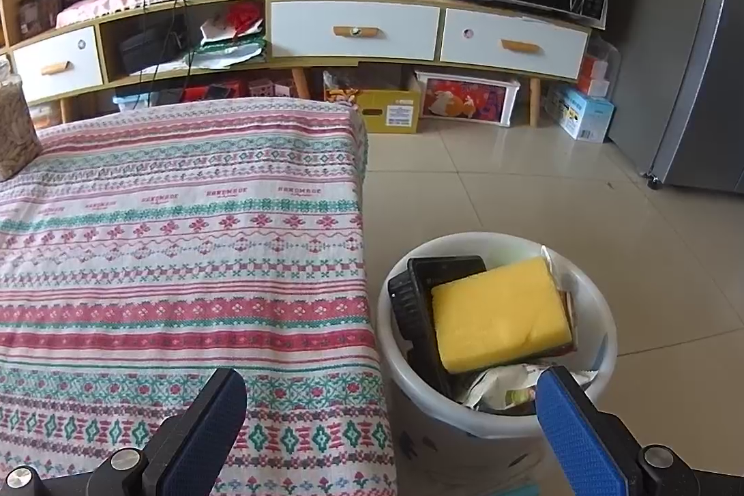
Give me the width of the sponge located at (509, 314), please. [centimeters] Approx. 8.8 cm
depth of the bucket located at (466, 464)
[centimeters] Approx. 32.2 cm
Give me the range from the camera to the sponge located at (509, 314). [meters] Approx. 0.265 m
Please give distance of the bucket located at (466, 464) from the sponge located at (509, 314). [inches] Approx. 5.9 in
